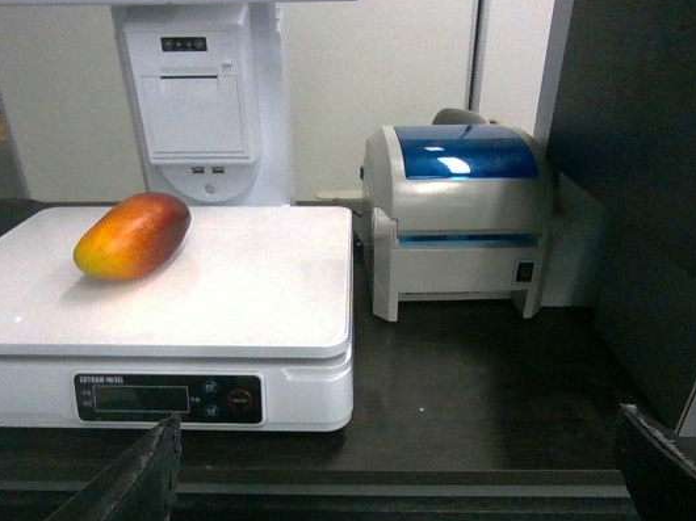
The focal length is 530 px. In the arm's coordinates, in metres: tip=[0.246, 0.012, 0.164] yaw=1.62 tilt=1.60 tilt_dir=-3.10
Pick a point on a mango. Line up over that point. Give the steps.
Mango: at (143, 229)
Going straight down, the gripper lands: below the picture
Offset right in the picture ≈ -0.171 m
Offset up in the picture ≈ 0.324 m
Picture right, in the arm's axes = (cos(yaw), sin(yaw)) = (cos(1.62), sin(1.62)) = (-0.049, 0.999)
Picture up, in the arm's axes = (-sin(yaw), cos(yaw)) = (-0.999, -0.049)
Move = offset right * picture right + offset up * picture up = -0.171 * (-0.049, 0.999) + 0.324 * (-0.999, -0.049) = (-0.315, -0.187) m
New position = tip + move = (0.246, 0.012) + (-0.315, -0.187) = (-0.069, -0.175) m
Distance to move = sqrt((-0.315)^2 + (-0.187)^2) = 0.366 m
Lined up before moving (within 0.02 m)? 0.366 >= 0.02, so no
